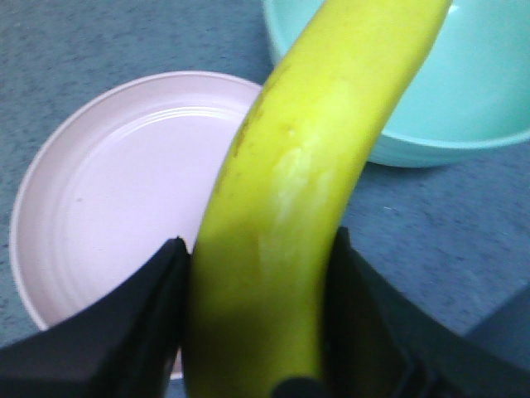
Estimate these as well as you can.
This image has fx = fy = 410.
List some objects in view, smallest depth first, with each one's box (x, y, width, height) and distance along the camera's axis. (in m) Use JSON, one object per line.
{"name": "pink plate", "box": [10, 71, 250, 258], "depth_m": 0.284}
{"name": "turquoise bowl", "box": [263, 0, 267, 167], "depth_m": 0.292}

